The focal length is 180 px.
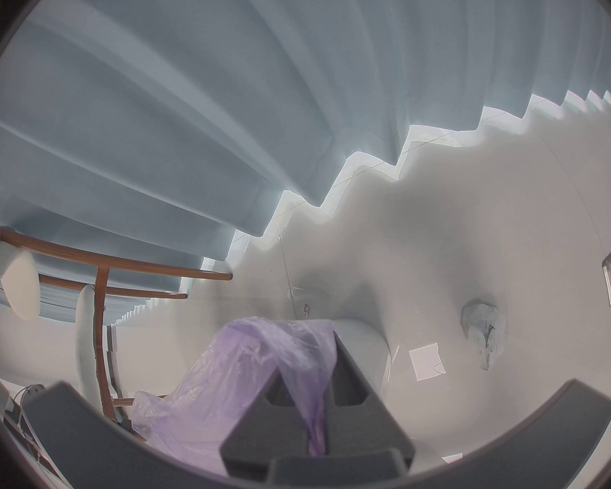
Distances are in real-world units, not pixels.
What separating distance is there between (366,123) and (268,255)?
40.7 centimetres

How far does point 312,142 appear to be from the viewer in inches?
14.11

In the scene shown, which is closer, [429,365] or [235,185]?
[429,365]

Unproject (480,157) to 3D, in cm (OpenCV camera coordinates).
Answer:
(40.7, -20.5, 29.5)

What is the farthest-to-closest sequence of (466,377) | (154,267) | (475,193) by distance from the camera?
(154,267) > (475,193) > (466,377)

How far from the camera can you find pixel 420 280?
0.32 metres

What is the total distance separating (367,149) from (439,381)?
0.52 meters

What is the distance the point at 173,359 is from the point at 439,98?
1339 millimetres

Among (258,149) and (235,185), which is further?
(235,185)

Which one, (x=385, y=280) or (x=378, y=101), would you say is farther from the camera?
(x=385, y=280)

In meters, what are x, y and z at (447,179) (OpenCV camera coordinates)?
(0.316, -0.146, 0.331)

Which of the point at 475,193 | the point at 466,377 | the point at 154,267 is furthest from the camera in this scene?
the point at 154,267

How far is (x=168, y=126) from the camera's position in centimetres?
24.7

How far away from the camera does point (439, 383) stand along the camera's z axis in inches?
9.83

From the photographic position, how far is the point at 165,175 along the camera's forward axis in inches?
11.63

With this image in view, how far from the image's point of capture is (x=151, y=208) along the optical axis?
1.235 feet

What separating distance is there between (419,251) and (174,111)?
53.3cm

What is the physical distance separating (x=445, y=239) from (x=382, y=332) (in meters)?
0.23

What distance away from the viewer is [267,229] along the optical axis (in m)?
0.54

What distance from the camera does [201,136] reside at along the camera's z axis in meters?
0.30

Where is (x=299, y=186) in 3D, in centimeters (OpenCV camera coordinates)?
(-1.5, -13.5, 41.5)

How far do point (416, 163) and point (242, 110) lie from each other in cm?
38.8

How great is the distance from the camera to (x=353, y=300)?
383 mm
